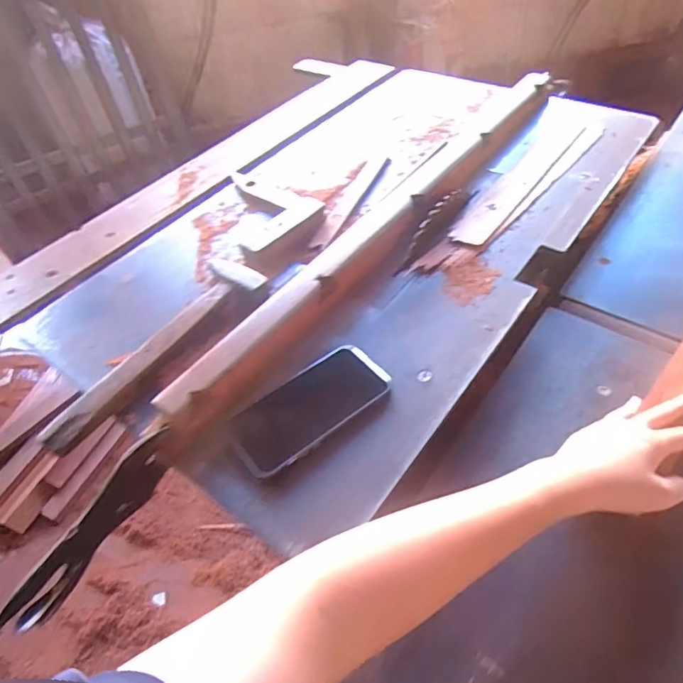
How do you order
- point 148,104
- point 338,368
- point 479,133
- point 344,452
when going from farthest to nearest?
point 148,104 > point 479,133 > point 338,368 > point 344,452

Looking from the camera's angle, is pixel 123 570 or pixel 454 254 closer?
pixel 454 254

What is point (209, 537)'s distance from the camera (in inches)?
47.98

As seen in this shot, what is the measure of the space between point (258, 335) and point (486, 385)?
0.845ft

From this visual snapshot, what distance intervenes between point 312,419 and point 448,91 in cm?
78.1

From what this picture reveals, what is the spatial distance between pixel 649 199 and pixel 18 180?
6.531 feet

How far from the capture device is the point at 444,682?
14.91 inches

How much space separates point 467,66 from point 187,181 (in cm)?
187.3

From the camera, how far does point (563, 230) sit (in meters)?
0.659

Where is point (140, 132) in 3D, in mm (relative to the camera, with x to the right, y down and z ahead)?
(-795, -826, 1972)

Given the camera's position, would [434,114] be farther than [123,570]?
No

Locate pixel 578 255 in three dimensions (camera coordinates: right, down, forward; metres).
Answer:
(0.324, -0.117, 0.683)

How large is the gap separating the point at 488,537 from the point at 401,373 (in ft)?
0.676

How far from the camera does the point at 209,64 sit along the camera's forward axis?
7.139 ft

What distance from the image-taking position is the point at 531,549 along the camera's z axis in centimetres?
42.6

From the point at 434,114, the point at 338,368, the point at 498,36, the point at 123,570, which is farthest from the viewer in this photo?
the point at 498,36

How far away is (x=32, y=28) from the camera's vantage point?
173.2cm

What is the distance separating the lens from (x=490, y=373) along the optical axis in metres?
0.569

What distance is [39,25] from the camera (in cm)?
173.4

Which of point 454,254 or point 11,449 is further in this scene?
point 11,449

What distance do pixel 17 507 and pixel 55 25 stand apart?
1.633 metres

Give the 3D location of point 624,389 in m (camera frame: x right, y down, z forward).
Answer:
(0.306, 0.052, 0.539)

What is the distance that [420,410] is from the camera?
0.489 meters
